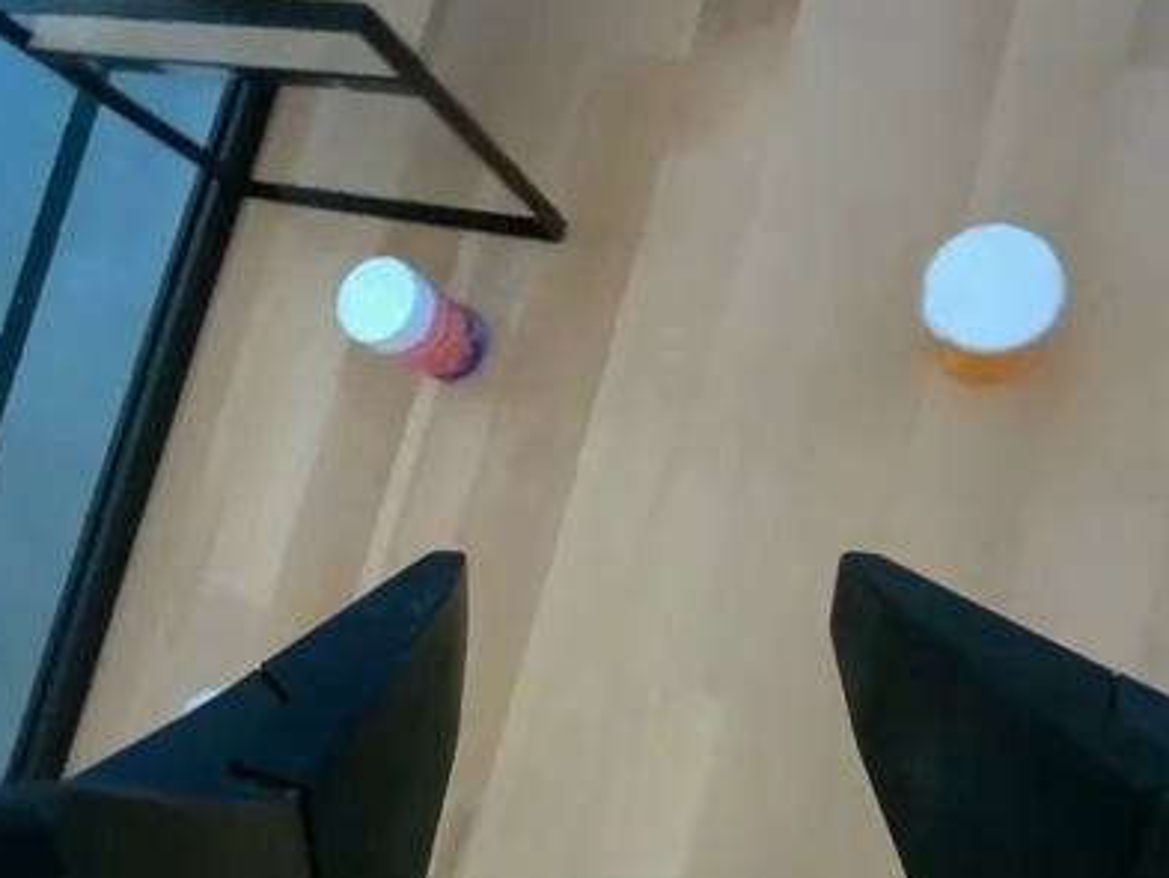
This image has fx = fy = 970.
depth at the white cap seen at 992,281	33.8 centimeters
the white cap seen at 992,281 width (real)	4.7 centimeters
